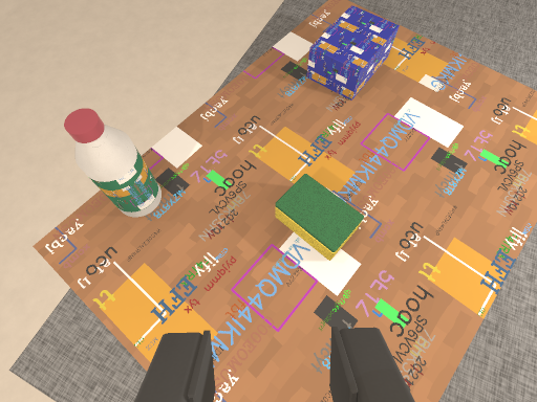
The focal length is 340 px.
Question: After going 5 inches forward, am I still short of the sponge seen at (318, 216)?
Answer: Yes.

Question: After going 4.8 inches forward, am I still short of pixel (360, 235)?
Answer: Yes.

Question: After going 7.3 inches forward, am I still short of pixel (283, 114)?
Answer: Yes.

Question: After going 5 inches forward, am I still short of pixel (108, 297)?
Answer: Yes.

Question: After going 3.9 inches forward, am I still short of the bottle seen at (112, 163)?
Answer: Yes.

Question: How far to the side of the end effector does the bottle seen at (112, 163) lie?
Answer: 15.0 centimetres to the left.

